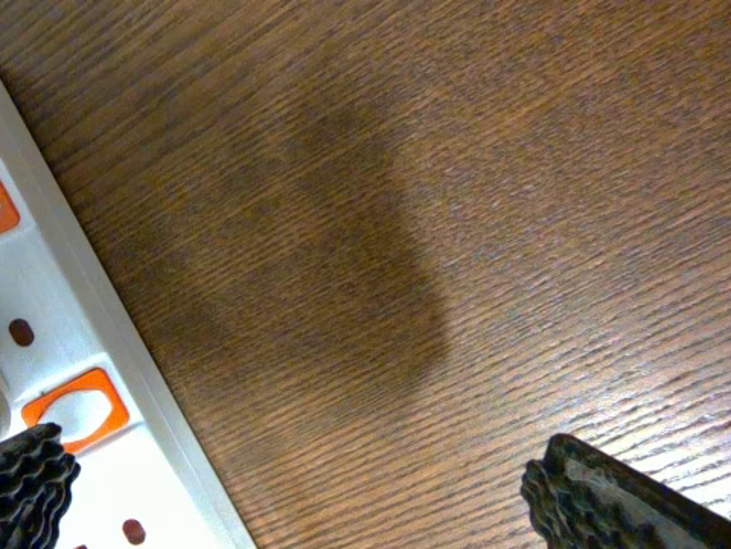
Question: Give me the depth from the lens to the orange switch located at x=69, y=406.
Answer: Approximately 11.8 centimeters.

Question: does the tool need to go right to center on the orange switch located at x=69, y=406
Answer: No.

